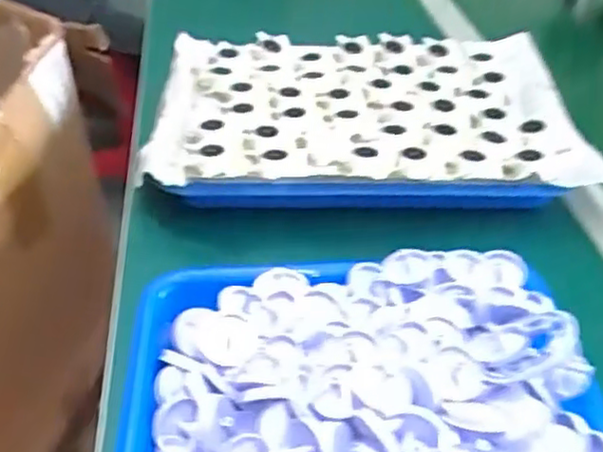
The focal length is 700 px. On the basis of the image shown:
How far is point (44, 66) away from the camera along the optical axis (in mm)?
637

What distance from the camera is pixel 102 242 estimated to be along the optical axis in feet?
2.265

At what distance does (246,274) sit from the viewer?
1.460ft

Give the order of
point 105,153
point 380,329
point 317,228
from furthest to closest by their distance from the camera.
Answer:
point 105,153, point 317,228, point 380,329

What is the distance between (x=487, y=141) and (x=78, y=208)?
37.0 centimetres

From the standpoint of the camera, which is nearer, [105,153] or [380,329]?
[380,329]

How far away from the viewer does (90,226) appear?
0.672m

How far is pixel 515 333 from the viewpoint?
403 millimetres

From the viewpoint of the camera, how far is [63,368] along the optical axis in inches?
29.36

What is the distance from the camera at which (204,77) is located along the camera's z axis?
2.131ft

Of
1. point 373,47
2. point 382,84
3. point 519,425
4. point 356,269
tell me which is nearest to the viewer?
point 519,425

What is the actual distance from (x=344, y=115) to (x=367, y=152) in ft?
0.229

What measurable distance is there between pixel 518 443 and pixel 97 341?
20.39 inches

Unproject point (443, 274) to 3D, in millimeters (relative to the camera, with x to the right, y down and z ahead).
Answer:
(91, 31, 446)

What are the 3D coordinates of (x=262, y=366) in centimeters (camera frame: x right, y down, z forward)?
(-2.1, 7.7, 38.8)

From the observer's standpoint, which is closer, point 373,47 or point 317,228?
point 317,228

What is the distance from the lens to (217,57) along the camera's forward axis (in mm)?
669

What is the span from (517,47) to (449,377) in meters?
0.469

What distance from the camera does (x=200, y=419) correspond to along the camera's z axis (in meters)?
0.368

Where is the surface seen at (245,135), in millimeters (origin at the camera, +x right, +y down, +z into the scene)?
(-45, -74, 577)

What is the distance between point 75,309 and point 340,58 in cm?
37.0

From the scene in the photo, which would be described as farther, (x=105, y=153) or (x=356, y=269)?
(x=105, y=153)

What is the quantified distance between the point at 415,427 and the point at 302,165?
265 millimetres
